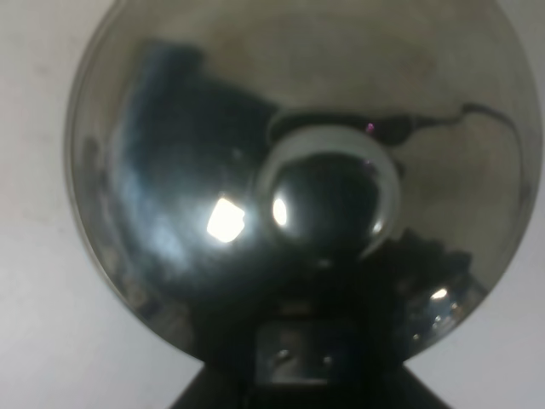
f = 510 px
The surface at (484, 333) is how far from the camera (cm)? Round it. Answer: I'd estimate 24 centimeters.
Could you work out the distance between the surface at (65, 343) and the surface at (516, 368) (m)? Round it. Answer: 0.20 meters or so.
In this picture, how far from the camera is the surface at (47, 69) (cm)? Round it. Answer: 19 centimeters.
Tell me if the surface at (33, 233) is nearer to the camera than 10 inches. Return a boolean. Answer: True
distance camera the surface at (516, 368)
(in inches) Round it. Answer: 10 inches or so.
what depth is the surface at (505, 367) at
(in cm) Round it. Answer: About 24 centimeters from the camera.
